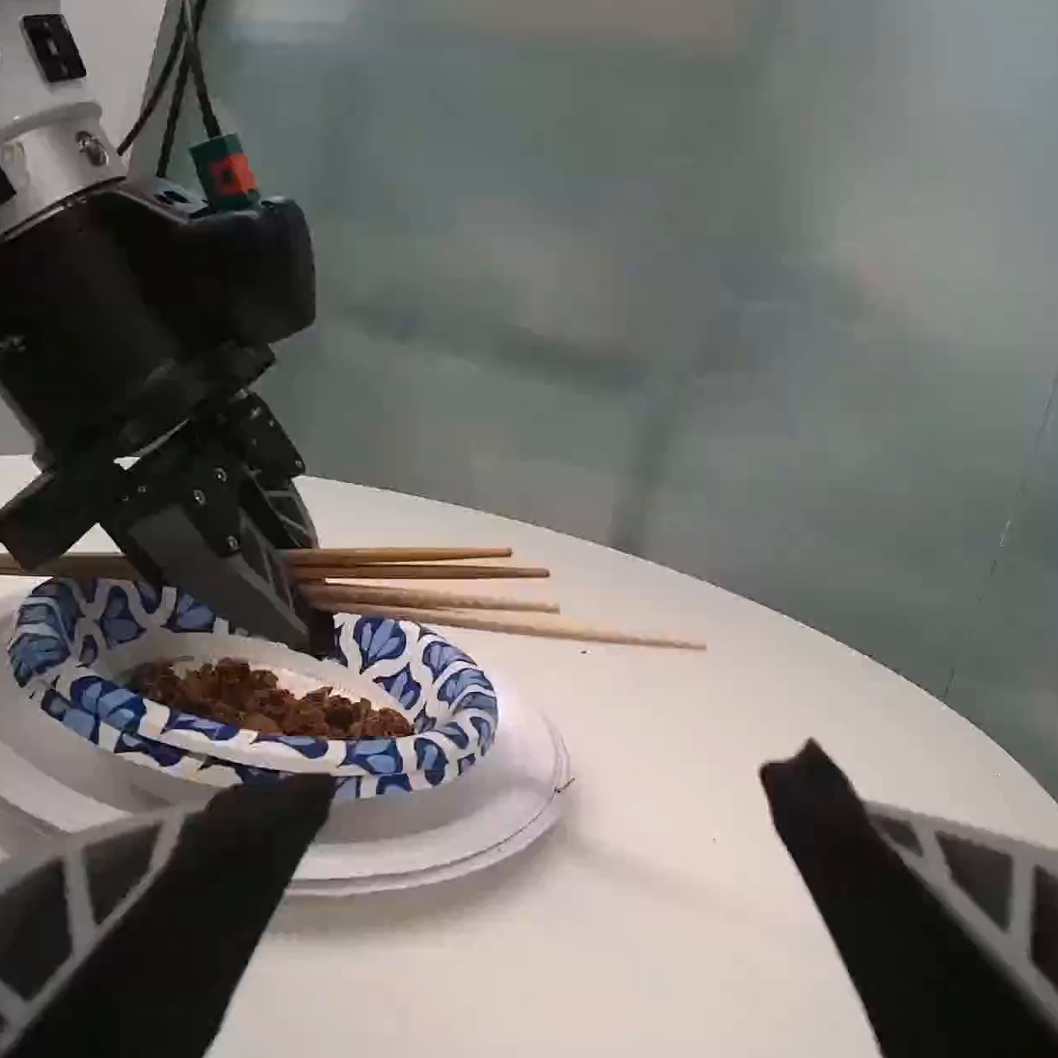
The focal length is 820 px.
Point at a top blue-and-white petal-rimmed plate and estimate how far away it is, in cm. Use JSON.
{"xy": [396, 660], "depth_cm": 37.7}
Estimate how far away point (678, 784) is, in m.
0.42
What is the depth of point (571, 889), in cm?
30.9
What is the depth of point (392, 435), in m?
1.18
